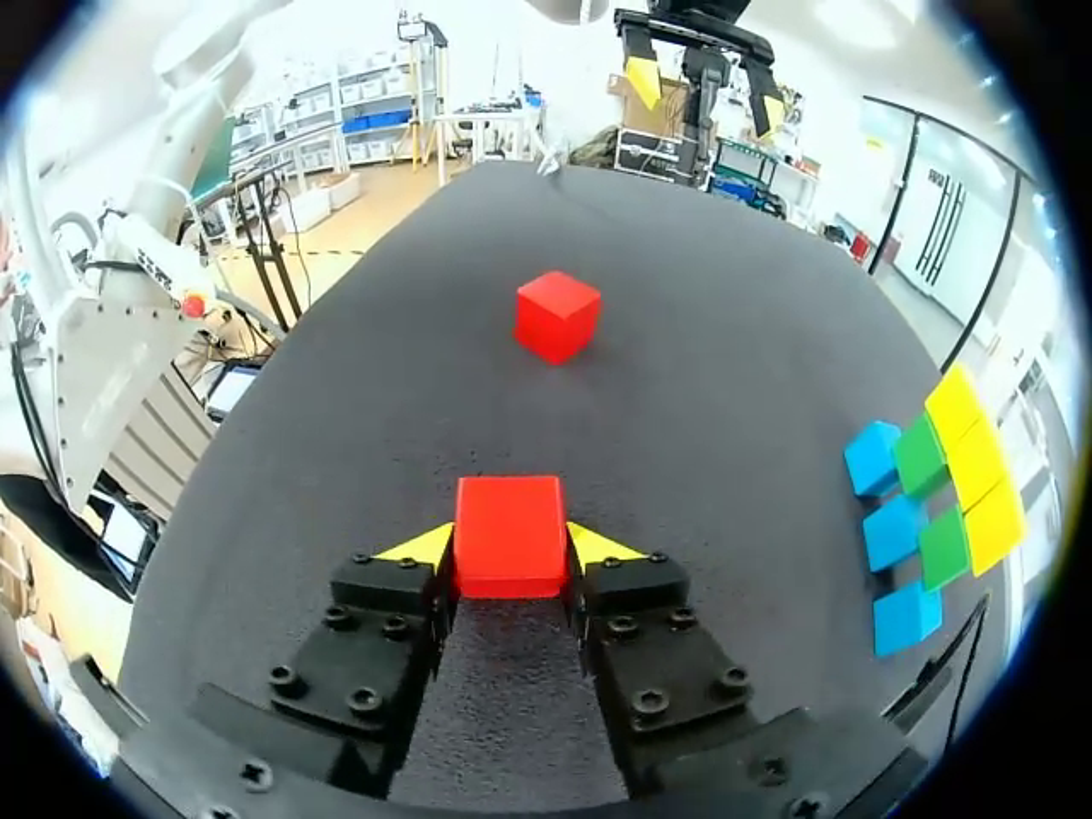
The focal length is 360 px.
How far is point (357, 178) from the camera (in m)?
2.38
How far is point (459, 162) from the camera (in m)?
2.94
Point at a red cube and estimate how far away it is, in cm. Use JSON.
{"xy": [555, 306], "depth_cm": 15.5}
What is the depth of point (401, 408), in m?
0.15
